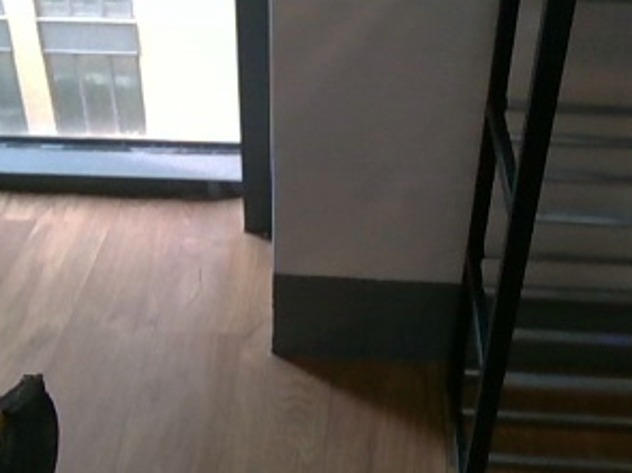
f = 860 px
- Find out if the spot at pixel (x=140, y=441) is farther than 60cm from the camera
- Yes
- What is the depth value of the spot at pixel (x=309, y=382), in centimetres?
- Approx. 85.4cm
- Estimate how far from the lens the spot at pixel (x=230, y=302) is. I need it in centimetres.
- Approx. 96.1cm
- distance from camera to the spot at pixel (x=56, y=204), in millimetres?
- Approx. 1114mm
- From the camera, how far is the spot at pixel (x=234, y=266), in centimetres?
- Approx. 101.4cm
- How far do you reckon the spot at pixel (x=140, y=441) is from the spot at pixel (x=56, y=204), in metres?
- Approx. 0.438m
